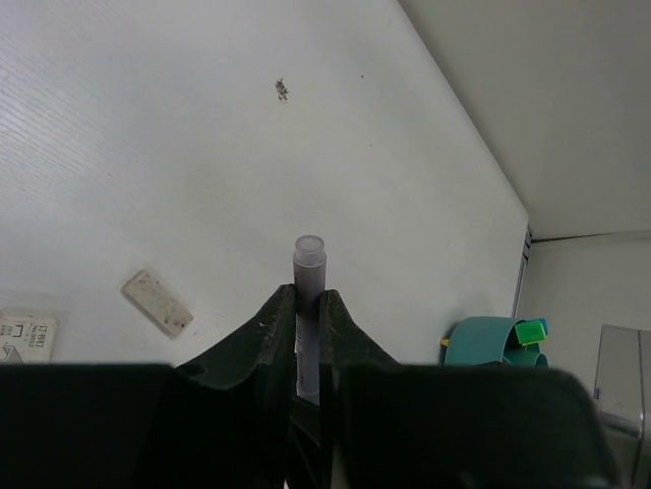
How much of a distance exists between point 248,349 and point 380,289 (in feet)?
1.337

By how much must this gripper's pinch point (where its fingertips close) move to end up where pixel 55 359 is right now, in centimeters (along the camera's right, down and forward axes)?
(-16.4, 5.2, 10.0)

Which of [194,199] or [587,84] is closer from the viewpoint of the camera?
[194,199]

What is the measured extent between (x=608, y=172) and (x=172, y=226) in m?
0.719

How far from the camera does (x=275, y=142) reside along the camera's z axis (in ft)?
1.260

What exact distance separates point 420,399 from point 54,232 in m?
0.289

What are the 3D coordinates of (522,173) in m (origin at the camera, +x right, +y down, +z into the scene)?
(0.381, -0.146, 0.748)

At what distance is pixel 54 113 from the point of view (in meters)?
0.258

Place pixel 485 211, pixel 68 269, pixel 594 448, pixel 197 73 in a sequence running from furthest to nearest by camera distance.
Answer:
pixel 485 211
pixel 197 73
pixel 68 269
pixel 594 448

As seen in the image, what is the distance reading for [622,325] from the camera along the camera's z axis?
724 mm

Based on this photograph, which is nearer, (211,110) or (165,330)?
(165,330)

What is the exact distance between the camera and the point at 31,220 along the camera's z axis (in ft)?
0.812

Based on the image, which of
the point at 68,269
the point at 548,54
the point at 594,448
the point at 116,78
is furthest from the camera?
the point at 548,54

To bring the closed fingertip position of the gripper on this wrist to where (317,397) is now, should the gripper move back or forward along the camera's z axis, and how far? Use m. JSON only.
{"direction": "forward", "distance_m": 0.023}

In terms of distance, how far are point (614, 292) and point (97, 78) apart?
35.38 inches

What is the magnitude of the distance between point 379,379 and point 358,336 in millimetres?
64

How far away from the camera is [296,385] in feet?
0.559

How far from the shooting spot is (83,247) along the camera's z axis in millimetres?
267

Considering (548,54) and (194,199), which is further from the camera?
(548,54)

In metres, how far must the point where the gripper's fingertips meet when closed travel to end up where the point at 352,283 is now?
0.304

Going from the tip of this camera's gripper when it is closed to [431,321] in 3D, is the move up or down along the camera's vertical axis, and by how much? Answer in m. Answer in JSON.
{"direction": "down", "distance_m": 0.083}

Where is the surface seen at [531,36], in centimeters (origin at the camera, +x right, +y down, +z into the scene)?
(28.0, -28.5, 52.3)

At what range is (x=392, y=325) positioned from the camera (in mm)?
498

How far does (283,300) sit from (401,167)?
1.414ft

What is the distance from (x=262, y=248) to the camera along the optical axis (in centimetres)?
36.8

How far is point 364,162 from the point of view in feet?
1.557

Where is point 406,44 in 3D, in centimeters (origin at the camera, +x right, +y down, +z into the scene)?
(11.7, -28.5, 54.5)
